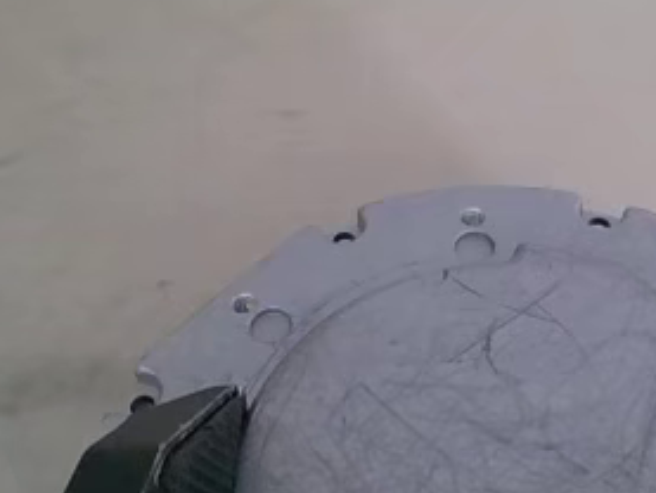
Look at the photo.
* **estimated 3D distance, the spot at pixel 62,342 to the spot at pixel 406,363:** 7.9 cm.
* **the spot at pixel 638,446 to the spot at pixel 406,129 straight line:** 10.4 cm.
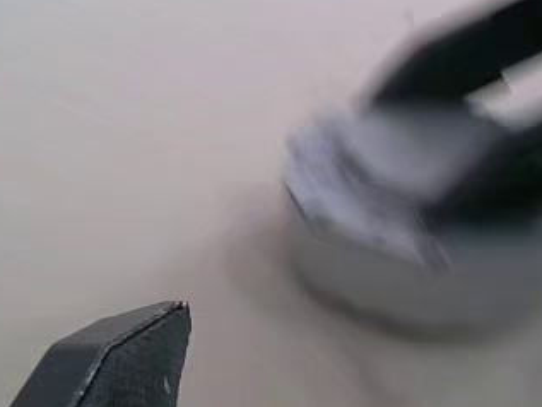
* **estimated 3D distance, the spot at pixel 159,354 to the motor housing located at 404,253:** 9.2 cm.
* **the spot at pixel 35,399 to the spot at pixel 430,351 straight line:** 13.4 cm.
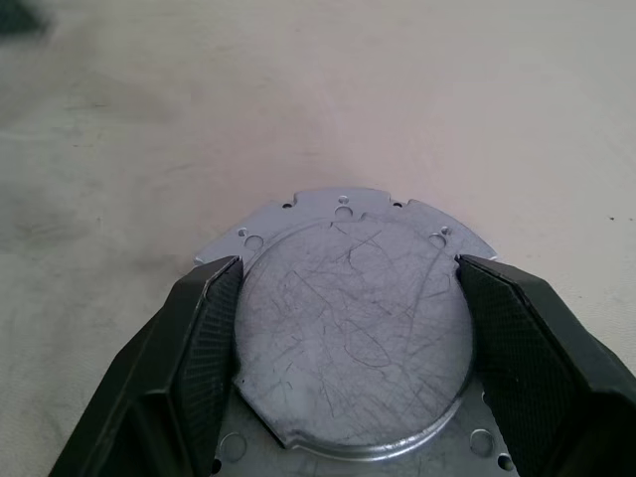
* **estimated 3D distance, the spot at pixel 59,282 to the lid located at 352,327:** 11.4 cm.
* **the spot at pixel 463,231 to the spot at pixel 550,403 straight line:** 5.6 cm.
